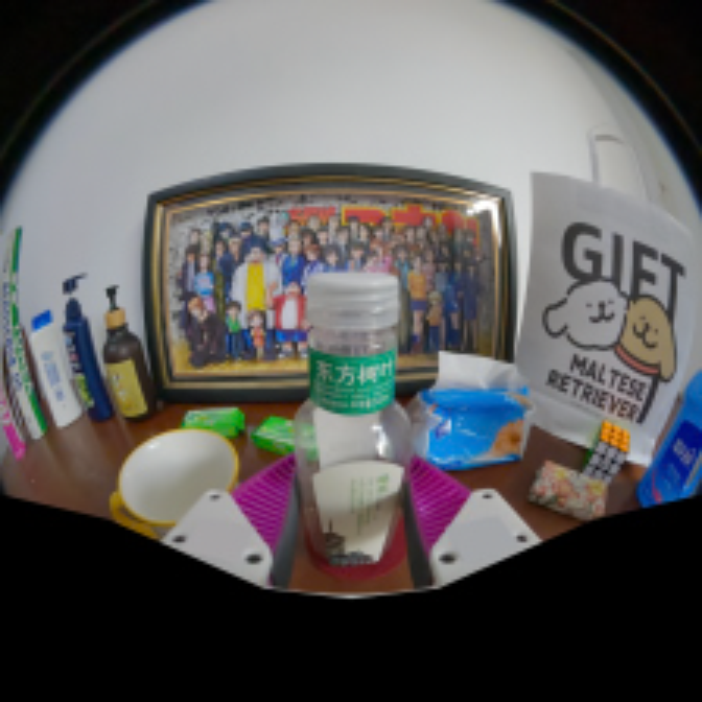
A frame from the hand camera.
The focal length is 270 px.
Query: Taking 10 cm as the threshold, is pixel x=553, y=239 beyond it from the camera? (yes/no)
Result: Yes.
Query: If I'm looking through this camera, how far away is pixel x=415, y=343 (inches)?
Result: Looks like 15.9 in.
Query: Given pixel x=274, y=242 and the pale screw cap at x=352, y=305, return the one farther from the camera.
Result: Pixel x=274, y=242 sits farther back.
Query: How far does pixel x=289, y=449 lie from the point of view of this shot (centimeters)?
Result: Roughly 27.9 cm from the viewpoint.
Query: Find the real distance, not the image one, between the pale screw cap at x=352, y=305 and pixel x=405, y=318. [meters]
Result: Looks like 0.314 m.
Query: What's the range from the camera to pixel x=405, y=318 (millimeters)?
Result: The camera is 393 mm from pixel x=405, y=318.
